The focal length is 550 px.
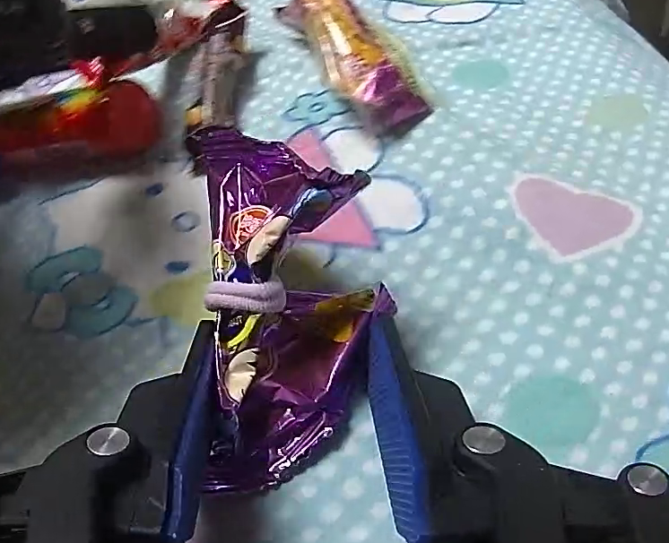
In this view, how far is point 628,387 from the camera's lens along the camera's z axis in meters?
0.11

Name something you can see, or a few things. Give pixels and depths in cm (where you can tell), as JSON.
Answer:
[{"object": "purple wrapper", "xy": [279, 382], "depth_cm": 11.0}, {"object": "hair tie", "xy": [243, 301]}]

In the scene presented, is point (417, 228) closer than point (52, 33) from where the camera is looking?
No

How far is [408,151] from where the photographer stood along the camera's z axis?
162 millimetres

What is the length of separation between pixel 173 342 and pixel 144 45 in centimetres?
11.1

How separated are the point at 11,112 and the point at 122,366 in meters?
0.12

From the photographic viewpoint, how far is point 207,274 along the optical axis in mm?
148

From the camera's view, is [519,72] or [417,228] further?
[519,72]

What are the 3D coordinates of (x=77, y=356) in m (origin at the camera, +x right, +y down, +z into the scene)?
(-0.067, 0.024, 0.135)

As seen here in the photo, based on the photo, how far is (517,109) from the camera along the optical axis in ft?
0.59

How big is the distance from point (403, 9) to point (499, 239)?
140 mm

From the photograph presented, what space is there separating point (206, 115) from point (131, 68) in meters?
0.04

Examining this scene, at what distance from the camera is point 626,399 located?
10.7 centimetres

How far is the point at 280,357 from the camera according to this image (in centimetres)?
11.3

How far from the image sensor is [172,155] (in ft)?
0.60

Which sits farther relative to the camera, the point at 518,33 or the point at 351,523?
the point at 518,33

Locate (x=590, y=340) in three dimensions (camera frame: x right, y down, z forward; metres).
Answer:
(0.059, 0.017, 0.117)

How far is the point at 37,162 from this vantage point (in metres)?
0.19
